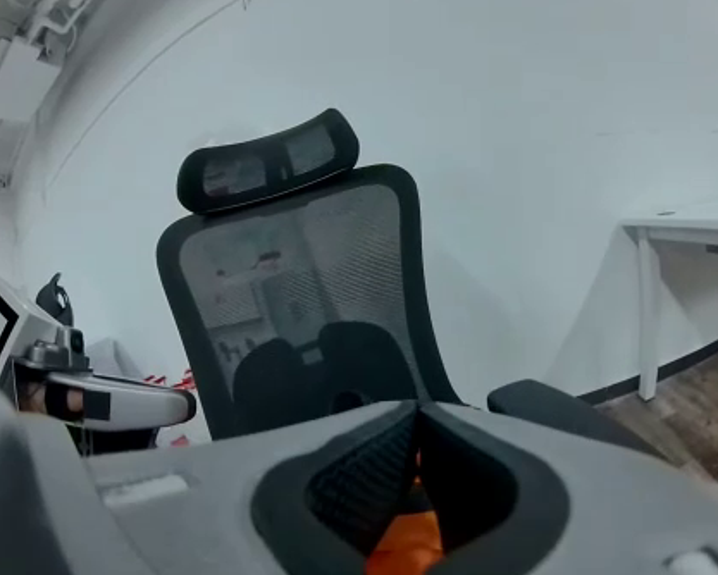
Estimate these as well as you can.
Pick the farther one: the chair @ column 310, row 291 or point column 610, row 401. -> Point column 610, row 401 is the more distant one.
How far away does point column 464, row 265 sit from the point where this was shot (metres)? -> Estimated at 0.811 metres.
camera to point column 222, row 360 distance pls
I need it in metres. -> 0.477 metres, roughly.
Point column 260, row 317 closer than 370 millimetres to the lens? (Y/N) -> N
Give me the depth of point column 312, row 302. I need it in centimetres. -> The camera is 48.0 centimetres from point column 312, row 302.
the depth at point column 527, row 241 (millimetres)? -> Maybe 734 millimetres.
